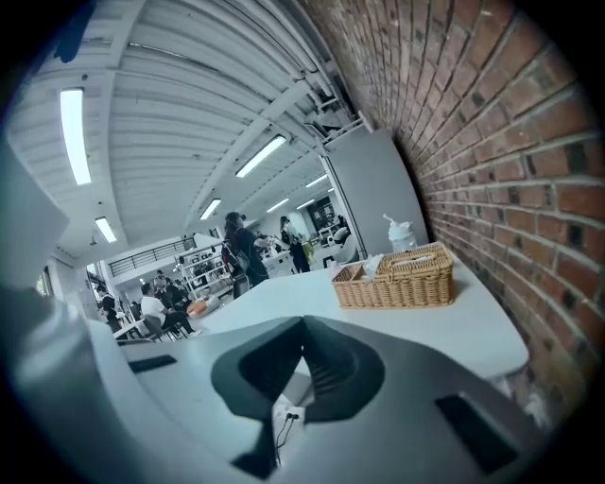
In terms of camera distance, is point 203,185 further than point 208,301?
No

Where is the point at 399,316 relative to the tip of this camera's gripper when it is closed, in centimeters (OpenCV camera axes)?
(23.0, 11.5, 16.8)

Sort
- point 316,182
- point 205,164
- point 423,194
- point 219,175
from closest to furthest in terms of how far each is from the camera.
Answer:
point 423,194
point 205,164
point 219,175
point 316,182

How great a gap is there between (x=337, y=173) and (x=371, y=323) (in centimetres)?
105.1

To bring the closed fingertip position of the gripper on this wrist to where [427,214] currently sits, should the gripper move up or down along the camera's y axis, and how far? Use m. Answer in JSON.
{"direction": "up", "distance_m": 0.280}

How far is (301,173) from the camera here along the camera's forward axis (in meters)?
4.257

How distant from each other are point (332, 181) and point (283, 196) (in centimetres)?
397.7

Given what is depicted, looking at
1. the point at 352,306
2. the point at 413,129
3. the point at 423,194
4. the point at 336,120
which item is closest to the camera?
the point at 352,306

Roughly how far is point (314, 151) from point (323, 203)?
68.32 inches

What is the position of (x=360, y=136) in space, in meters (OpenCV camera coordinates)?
(0.661, -1.238, 1.356)

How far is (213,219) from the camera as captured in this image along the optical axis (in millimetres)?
4515

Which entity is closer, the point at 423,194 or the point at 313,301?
the point at 313,301

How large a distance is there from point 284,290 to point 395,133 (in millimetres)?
1371

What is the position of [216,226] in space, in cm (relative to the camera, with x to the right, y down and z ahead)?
(-307.1, -62.1, 461.6)

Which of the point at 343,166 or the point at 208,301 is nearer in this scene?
the point at 343,166

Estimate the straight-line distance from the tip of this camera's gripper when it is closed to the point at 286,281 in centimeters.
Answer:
85.9

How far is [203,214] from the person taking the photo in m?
3.517

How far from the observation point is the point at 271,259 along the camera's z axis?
2.517m

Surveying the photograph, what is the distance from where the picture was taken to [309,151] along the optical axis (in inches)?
135.73

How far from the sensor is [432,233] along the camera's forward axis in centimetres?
89.5

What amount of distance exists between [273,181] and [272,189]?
361mm

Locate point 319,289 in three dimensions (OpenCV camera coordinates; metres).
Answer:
(0.071, 0.208, 0.626)

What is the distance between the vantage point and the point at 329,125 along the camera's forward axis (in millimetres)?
1948

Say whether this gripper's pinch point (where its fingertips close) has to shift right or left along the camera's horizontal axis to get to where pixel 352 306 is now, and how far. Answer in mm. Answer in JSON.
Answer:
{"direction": "right", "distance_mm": 148}

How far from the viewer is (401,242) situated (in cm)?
46.4

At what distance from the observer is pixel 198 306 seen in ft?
10.233
